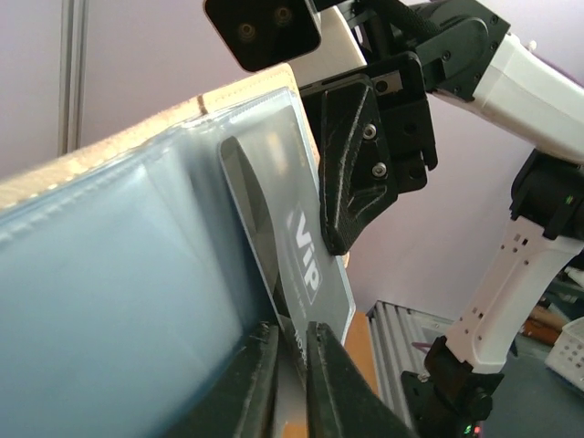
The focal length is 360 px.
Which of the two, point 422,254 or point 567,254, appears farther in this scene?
point 422,254

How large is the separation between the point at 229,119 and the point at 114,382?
60mm

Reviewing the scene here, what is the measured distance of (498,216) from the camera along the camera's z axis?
28.87 inches

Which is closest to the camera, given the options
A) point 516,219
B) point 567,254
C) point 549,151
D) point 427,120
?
point 427,120

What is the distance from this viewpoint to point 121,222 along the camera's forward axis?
2.43 inches

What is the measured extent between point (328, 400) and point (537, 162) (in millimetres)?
434

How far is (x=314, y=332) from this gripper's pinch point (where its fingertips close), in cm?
1.0

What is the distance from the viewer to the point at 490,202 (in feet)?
2.37

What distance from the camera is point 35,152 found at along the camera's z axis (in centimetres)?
66.6

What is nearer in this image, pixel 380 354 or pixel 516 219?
pixel 516 219

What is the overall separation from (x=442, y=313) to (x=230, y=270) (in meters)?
0.86

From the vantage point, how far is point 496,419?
57.9cm

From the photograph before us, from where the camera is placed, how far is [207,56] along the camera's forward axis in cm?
66.4

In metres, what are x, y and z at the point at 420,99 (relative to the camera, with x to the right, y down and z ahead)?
(0.066, -0.059, 0.180)

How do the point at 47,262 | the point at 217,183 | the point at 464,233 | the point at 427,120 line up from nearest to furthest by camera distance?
the point at 47,262, the point at 217,183, the point at 427,120, the point at 464,233

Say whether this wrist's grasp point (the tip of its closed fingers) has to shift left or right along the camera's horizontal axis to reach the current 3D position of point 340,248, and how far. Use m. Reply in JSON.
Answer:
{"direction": "right", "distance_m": 0.019}

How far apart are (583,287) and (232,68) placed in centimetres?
133.7

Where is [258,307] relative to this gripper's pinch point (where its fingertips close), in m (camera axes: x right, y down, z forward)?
(-0.009, -0.009, 0.002)

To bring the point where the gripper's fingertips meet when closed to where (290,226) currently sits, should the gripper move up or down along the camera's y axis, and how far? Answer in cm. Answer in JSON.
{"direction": "up", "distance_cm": 3.1}

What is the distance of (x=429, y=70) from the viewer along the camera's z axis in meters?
0.24

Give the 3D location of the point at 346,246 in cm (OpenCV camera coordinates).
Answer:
(2.2, 1.2, 13.6)

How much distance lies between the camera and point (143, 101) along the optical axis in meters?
0.70

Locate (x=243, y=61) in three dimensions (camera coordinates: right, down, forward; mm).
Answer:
(-22, -75, 171)

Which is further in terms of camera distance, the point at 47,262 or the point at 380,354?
the point at 380,354

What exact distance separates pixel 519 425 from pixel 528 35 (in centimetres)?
65.3

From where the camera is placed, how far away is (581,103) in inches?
11.90

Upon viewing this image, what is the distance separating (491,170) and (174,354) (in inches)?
30.07
